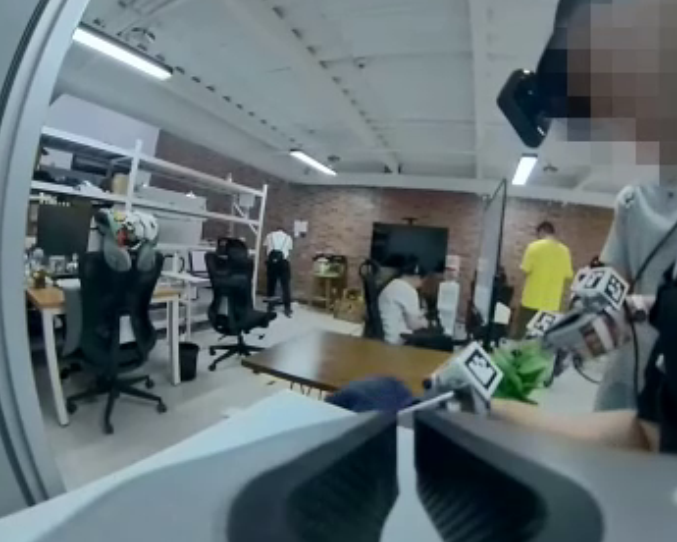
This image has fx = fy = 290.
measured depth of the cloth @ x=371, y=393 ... 0.32 m
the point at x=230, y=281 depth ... 2.39 m
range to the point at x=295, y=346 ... 1.27 m
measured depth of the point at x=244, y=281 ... 2.44 m
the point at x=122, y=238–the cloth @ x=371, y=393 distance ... 1.50 m
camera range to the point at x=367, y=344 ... 1.39 m
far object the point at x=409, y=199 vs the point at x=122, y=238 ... the point at x=409, y=199
